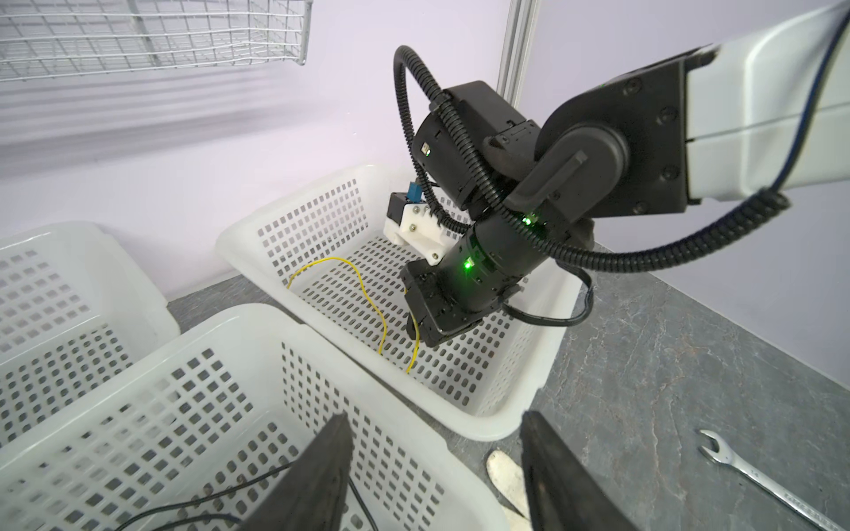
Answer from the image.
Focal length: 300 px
If the wrench at (724,456) were pushed to the right in the image, would it end up nearer the photo's centre?
No

The wrench at (724,456) gets reached by a sideways scan starting at the image centre if the scan goes which way, right or left?
Right

